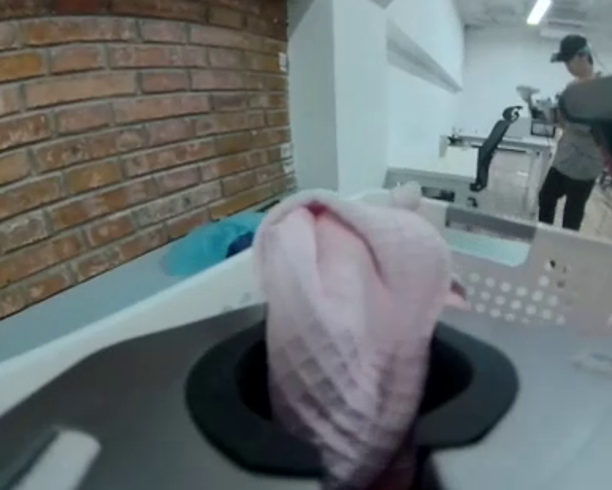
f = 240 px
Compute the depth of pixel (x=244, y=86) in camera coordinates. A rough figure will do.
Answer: About 0.58 meters
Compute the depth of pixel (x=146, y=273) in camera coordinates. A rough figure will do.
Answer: About 0.50 meters
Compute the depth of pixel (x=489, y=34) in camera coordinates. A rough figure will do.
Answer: About 2.69 meters
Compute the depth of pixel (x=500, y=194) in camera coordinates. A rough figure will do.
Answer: About 2.44 meters
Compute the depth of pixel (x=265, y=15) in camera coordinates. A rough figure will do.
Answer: About 0.51 meters
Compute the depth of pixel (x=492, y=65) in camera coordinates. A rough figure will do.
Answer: About 3.02 meters
